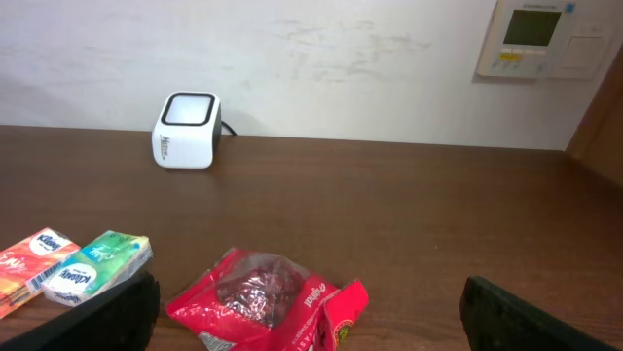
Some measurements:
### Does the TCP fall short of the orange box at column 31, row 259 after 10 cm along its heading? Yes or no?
yes

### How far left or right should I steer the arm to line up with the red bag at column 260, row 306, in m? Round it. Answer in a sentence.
I need to move sideways to line up with the red bag at column 260, row 306, and the move is 0.04 m to the left.

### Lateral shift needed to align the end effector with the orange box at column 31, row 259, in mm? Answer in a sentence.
The left-right offset of the orange box at column 31, row 259 with respect to the end effector is 250 mm to the left.

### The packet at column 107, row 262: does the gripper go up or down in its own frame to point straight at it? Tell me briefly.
Shift down.

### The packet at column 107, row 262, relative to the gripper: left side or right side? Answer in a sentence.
The side of the gripper that the packet at column 107, row 262 is on is the left.

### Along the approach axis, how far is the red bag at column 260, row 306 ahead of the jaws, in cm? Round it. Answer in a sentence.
The along-axis distance from the fingertips to the red bag at column 260, row 306 works out to 11 cm.

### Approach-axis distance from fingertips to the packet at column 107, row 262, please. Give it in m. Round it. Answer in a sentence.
Projected onto the approach axis, the distance from the fingertips to the packet at column 107, row 262 comes to 0.15 m.

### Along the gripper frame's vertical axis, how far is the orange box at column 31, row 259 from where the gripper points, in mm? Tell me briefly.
Shift 115 mm down.

